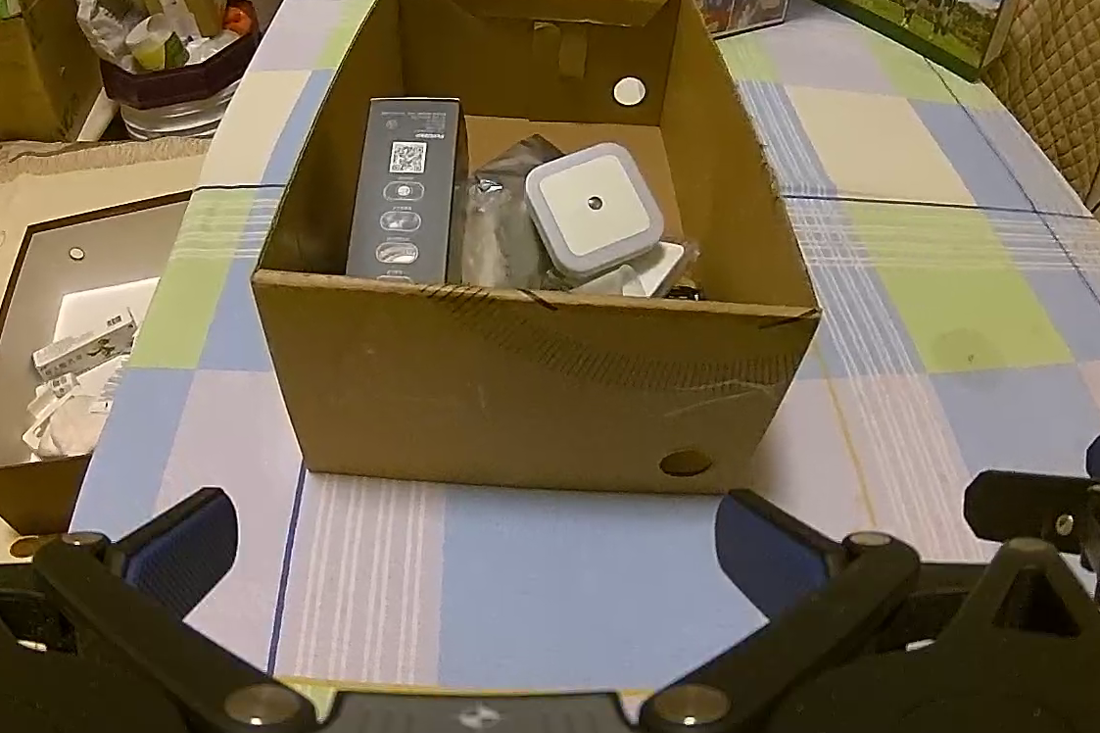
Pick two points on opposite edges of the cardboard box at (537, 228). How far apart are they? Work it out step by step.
True size ≈ 21.6 cm
Opposite edges: (276, 218), (794, 238)
Size in the image = √((794 − 276)² + (238 − 218)²) = 518 px
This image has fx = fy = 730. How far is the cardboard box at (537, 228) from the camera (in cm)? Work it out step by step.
Distance = focal length × true size ÷ size in the image = 730 × 21.6 ÷ 518 = 30.4 cm
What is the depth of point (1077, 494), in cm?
13.0
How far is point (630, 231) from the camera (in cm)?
38.4
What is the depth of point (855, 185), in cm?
52.6
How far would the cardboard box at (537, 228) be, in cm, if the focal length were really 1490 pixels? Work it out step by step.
Distance = focal length × true size ÷ size in the image = 1490 × 21.6 ÷ 518 = 62.1 cm
